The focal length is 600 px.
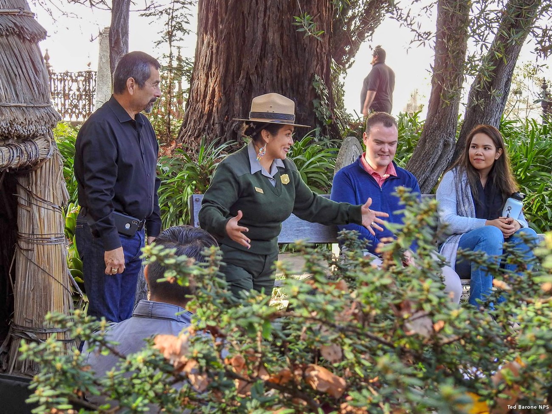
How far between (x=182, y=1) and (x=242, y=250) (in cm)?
579

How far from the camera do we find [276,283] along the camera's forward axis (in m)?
4.07

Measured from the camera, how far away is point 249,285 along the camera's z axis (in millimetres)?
3240

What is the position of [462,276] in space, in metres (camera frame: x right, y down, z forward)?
(1.27, 0.48, 4.07)

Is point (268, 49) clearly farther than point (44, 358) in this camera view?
Yes

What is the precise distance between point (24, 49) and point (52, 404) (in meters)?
2.25

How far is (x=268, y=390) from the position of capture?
4.08 feet

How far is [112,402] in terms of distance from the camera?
5.48 ft

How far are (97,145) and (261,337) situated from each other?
210 centimetres

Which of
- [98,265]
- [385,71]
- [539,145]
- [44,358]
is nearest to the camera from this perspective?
[44,358]

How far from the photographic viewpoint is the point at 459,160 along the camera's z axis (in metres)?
4.33

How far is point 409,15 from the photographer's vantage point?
15.8 ft

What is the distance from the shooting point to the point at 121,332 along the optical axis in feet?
6.36

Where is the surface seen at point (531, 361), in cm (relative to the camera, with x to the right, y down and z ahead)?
(48, 29, 112)

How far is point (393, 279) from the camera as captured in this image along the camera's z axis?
1227mm

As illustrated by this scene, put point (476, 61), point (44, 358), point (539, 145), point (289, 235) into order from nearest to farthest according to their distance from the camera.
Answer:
point (44, 358) < point (289, 235) < point (476, 61) < point (539, 145)

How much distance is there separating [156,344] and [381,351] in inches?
18.4

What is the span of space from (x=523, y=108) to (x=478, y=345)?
15.3 m

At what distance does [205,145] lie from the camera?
743 centimetres

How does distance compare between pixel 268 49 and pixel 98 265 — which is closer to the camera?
pixel 98 265

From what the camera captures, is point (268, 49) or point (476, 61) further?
point (268, 49)

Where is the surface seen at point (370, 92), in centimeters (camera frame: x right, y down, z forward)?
(141, -171, 893)

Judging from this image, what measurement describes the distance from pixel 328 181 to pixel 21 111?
4.15 meters
